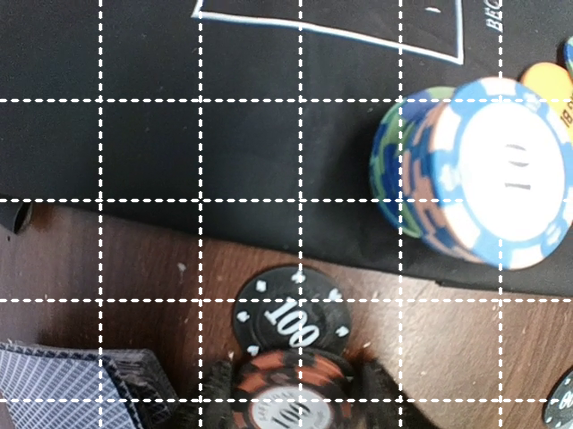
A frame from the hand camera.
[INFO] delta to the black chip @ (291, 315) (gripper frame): 0 centimeters to the left, 2 centimeters up and 1 centimeter forward.
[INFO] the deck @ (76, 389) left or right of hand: Left.
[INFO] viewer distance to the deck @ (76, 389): 7 centimeters.
